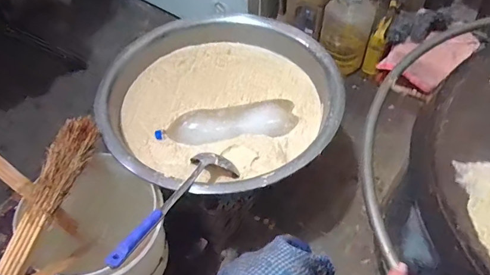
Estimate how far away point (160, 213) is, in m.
0.654
